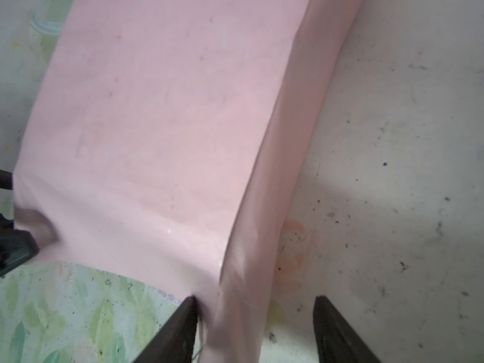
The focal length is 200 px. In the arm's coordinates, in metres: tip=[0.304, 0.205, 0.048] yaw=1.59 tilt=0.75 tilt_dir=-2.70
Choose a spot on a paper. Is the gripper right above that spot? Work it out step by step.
Paper: at (183, 91)
Where the gripper would land: (274, 288)
Gap right in the image ≈ -0.012 m
Gap up in the image ≈ 0.081 m
Image right, in the arm's axes = (cos(yaw), sin(yaw)) = (cos(1.59), sin(1.59)) = (-0.019, 1.000)
Image up, in the arm's axes = (-sin(yaw), cos(yaw)) = (-1.000, -0.019)
Move = gap right × image right + gap up × image up = -0.012 × (-0.019, 1.000) + 0.081 × (-1.000, -0.019) = (-0.081, -0.014) m
Goal = tip + move = (0.304, 0.205) + (-0.081, -0.014) = (0.223, 0.191) m
Length of the move = √((-0.081)² + (-0.014)²) = 0.082 m
Lined up (within 0.02 m)? 0.082 ≥ 0.02, so no
